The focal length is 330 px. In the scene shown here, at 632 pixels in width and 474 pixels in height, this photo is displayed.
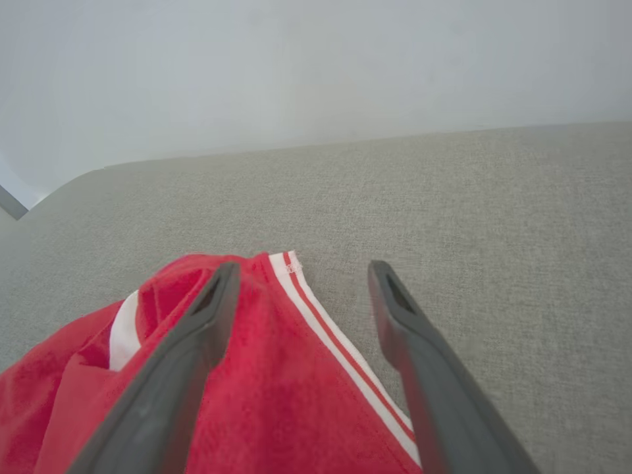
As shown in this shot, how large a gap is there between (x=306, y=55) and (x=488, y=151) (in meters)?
0.282

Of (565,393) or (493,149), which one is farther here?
(493,149)

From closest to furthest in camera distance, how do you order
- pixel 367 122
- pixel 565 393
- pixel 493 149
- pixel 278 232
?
pixel 565 393
pixel 278 232
pixel 493 149
pixel 367 122

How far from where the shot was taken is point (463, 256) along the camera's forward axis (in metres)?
0.186

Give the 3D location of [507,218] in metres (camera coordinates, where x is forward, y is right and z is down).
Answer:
(0.199, 0.119, -0.011)

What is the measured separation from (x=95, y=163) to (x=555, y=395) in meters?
0.877

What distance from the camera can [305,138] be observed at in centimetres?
51.6

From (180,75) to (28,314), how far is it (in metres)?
0.407

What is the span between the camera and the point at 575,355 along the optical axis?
0.139 m

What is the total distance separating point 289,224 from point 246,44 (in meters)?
0.330

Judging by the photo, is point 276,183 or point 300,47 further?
point 300,47

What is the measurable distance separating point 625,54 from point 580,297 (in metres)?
0.340

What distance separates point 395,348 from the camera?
0.266ft

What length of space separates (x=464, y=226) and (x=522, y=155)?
0.318ft

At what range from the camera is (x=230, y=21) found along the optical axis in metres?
0.419

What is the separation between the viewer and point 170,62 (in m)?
0.489

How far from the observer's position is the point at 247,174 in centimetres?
31.1

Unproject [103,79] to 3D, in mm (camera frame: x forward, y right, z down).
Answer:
(548, -371, -276)

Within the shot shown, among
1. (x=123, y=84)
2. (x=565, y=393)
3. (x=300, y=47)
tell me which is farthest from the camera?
(x=123, y=84)

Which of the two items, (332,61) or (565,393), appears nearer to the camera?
(565,393)

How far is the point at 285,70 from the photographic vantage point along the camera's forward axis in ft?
1.464

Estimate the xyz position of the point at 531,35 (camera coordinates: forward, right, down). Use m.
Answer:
(0.338, 0.232, -0.217)

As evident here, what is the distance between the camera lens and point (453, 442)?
2.23 inches
